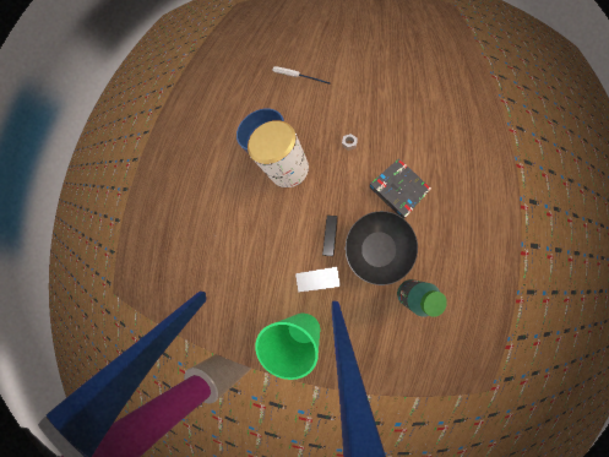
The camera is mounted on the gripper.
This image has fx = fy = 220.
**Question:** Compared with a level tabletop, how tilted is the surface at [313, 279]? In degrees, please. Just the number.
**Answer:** 0

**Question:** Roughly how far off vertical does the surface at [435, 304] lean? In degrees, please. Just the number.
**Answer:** 90

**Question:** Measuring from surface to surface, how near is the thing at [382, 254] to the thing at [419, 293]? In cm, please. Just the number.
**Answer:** 1.3

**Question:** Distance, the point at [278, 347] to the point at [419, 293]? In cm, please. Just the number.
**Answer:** 21.3

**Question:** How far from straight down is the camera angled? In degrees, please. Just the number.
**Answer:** 15

